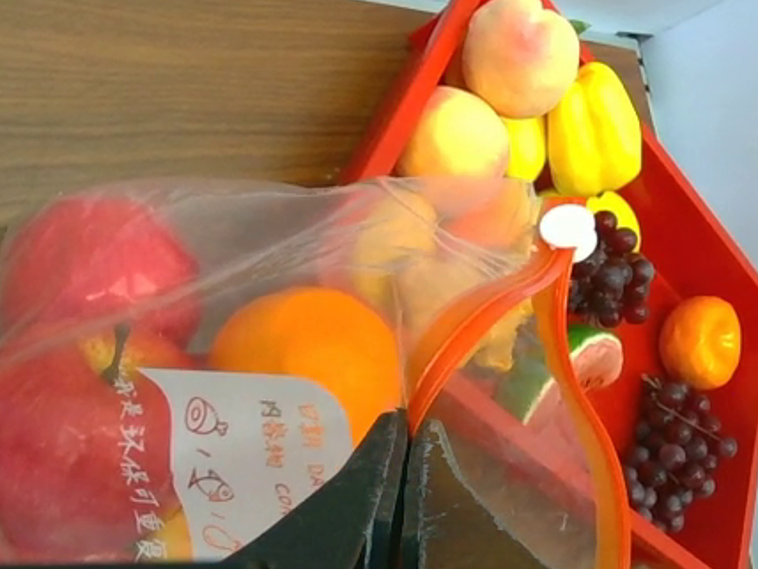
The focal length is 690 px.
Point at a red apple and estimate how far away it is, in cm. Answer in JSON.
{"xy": [96, 256], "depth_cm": 26.4}
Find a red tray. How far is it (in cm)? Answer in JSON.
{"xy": [698, 261], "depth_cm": 63.2}
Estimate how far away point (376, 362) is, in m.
0.249
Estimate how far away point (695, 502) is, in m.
0.580
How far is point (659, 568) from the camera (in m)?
0.565
